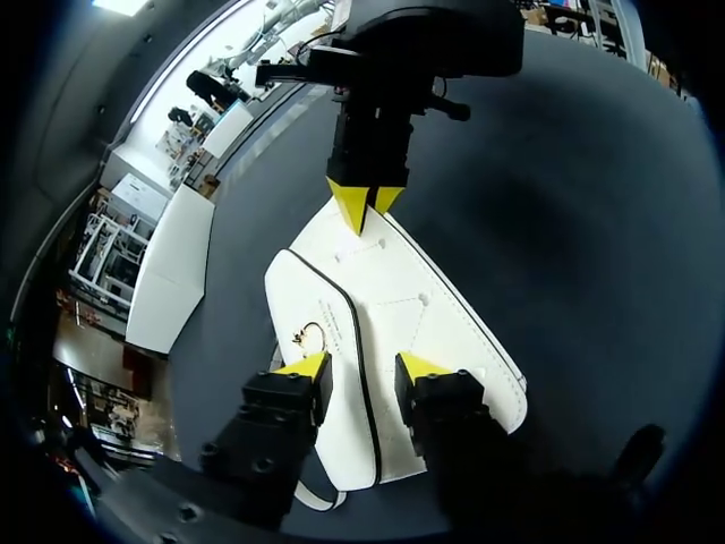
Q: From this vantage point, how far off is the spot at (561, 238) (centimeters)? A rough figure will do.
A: 14 centimeters
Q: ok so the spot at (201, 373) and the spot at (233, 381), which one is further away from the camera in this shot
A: the spot at (201, 373)
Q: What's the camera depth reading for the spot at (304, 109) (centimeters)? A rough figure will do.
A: 60 centimeters
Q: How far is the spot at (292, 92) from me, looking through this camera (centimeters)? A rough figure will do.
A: 89 centimeters
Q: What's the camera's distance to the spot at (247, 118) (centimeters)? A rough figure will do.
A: 110 centimeters
